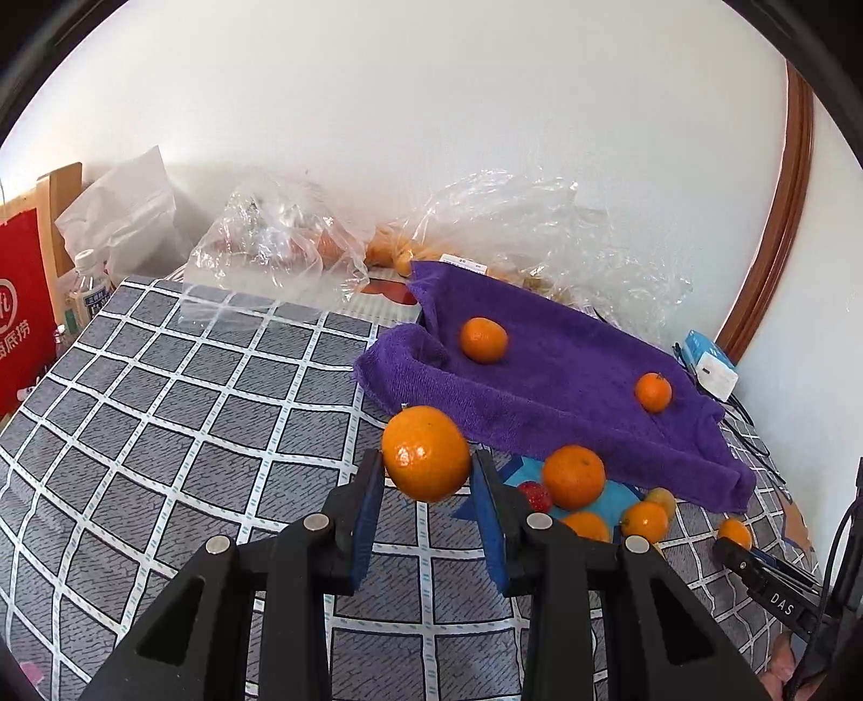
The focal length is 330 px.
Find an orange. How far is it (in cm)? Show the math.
Pixel: (426, 453)
Endpoints: (398, 414), (451, 494)
Apparent span = √((451 − 398)² + (494 − 414)²) = 96 px
Real span ≈ 3.3 cm
Distance from the camera = focal length × real span / apparent span = 330 × 3.3 / 96 = 11.3 cm
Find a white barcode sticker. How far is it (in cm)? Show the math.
Pixel: (465, 263)
Endpoints: (441, 256), (486, 270)
Apparent span = √((486 − 441)² + (270 − 256)²) = 47 px
Real span ≈ 5.5 cm
Distance from the camera = focal length × real span / apparent span = 330 × 5.5 / 47 = 38.6 cm
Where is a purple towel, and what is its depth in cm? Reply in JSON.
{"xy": [564, 380], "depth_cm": 28.2}
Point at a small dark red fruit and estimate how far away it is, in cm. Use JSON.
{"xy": [538, 493], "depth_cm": 16.0}
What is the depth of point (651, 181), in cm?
37.0
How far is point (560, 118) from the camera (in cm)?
33.5
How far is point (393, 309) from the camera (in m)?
0.317
